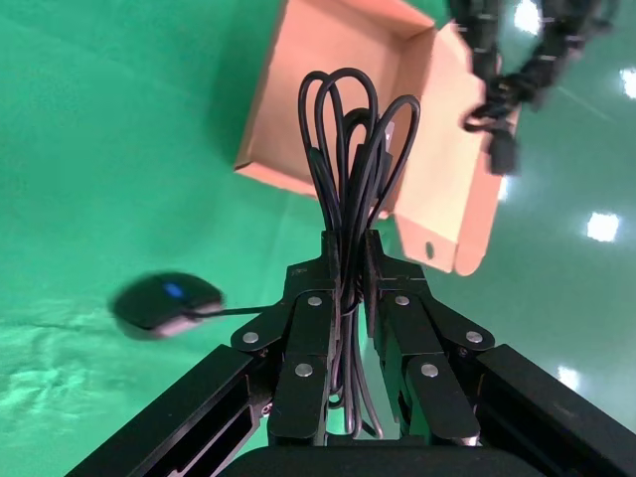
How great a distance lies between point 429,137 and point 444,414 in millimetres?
549

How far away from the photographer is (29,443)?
0.399 metres

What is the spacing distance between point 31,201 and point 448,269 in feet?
1.626

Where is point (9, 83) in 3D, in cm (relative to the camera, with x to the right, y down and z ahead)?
(-26.5, -13.3, 37.5)

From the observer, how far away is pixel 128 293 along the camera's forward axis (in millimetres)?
425

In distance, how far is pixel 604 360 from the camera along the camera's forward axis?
2.716 feet

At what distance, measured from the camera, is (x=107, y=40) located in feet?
1.331

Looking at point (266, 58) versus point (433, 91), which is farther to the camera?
point (433, 91)

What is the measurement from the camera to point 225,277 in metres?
0.470

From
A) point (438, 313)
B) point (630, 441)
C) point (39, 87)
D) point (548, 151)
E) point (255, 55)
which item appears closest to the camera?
point (630, 441)

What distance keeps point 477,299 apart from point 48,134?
0.582 metres

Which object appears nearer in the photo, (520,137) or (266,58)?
(266,58)

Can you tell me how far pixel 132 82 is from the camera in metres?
0.417

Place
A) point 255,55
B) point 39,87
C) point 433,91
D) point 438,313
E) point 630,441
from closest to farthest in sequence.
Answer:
point 630,441 → point 438,313 → point 39,87 → point 255,55 → point 433,91

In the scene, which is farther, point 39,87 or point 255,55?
point 255,55

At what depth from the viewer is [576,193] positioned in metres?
0.755

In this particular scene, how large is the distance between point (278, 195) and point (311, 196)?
0.133 ft

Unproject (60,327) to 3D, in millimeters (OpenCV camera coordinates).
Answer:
(-240, 83, 404)

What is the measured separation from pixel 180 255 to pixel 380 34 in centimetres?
36.0

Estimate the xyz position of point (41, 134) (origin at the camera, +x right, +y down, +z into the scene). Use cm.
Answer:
(-24.5, -9.2, 38.7)

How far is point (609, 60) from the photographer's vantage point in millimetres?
776

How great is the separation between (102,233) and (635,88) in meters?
0.959

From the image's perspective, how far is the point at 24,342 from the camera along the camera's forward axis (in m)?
0.392
